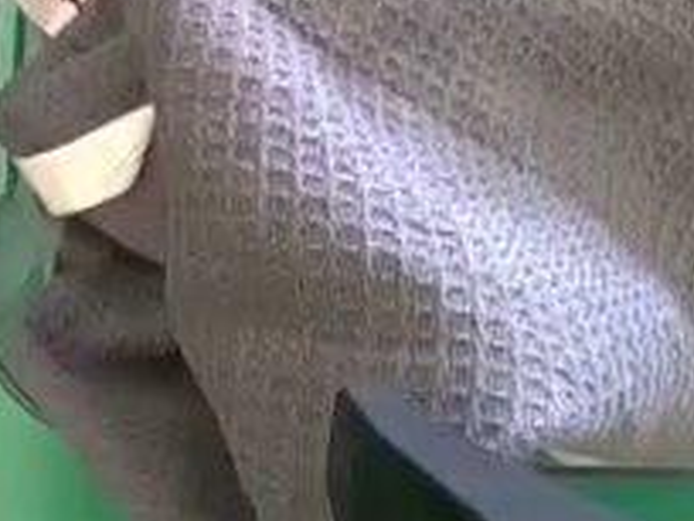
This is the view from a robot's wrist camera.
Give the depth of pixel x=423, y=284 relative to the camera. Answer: about 5.6 inches
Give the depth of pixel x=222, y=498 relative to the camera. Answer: about 6.6 inches
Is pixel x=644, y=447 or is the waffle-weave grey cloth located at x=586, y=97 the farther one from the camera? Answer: the waffle-weave grey cloth located at x=586, y=97
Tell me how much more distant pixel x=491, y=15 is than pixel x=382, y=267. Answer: about 1.7 inches
